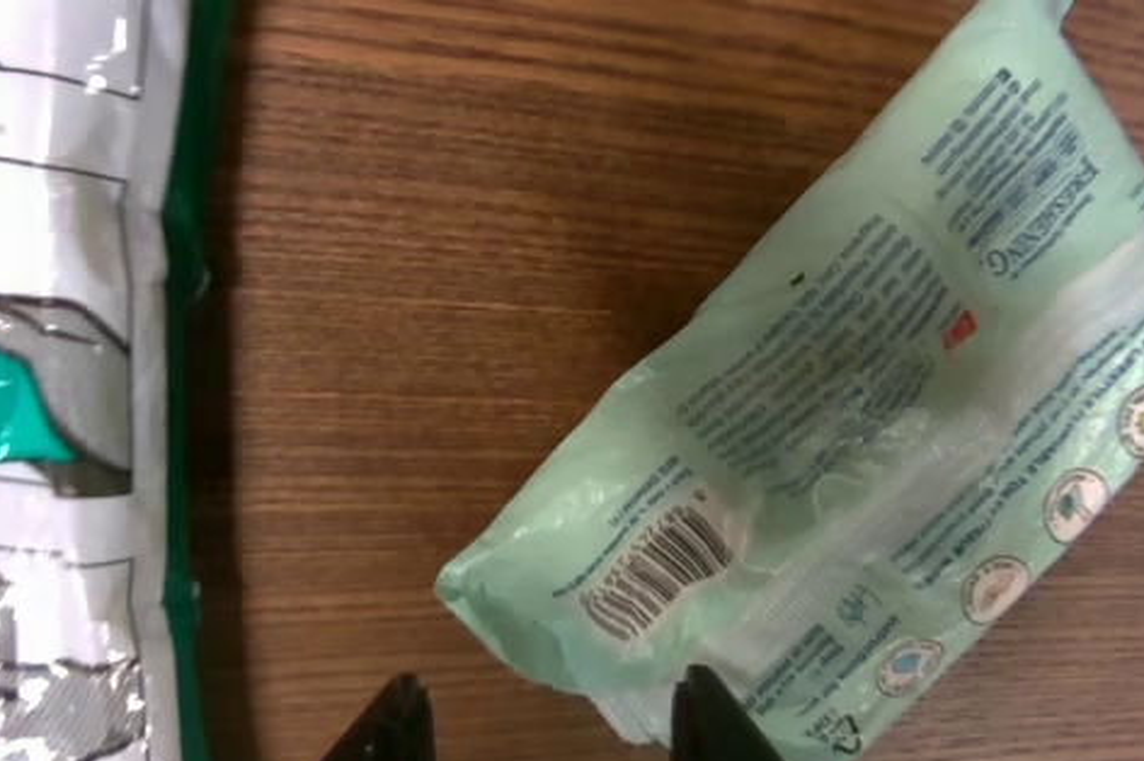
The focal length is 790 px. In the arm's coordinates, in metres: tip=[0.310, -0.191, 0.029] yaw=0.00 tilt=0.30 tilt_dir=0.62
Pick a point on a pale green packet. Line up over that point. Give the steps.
Pale green packet: pixel (834, 473)
Where the gripper would land: (508, 620)
Offset right in the image ≈ 0.049 m
Offset up in the image ≈ 0.021 m
Image right, in the arm's axes = (cos(yaw), sin(yaw)) = (cos(0.00), sin(0.00)) = (1.000, 0.000)
Image up, in the arm's axes = (-sin(yaw), cos(yaw)) = (0.000, 1.000)
Move = offset right · image right + offset up · image up = 0.049 · (1.000, 0.000) + 0.021 · (0.000, 1.000) = (0.049, 0.021) m
New position = tip + move = (0.310, -0.191) + (0.049, 0.021) = (0.359, -0.170) m
Length of the move = √(0.049² + 0.021²) = 0.053 m
Already lined up (within 0.02 m)? 0.053 ≥ 0.02, so no
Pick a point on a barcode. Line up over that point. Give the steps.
Barcode: pixel (679, 556)
Where the gripper would land: (508, 620)
Offset right in the image ≈ 0.026 m
Offset up in the image ≈ 0.009 m
Image right, in the arm's axes = (cos(yaw), sin(yaw)) = (cos(0.00), sin(0.00)) = (1.000, 0.000)
Image up, in the arm's axes = (-sin(yaw), cos(yaw)) = (0.000, 1.000)
Move = offset right · image right + offset up · image up = 0.026 · (1.000, 0.000) + 0.009 · (0.000, 1.000) = (0.026, 0.009) m
New position = tip + move = (0.310, -0.191) + (0.026, 0.009) = (0.336, -0.182) m
Length of the move = √(0.026² + 0.009²) = 0.028 m
Already lined up (within 0.02 m)? 0.028 ≥ 0.02, so no
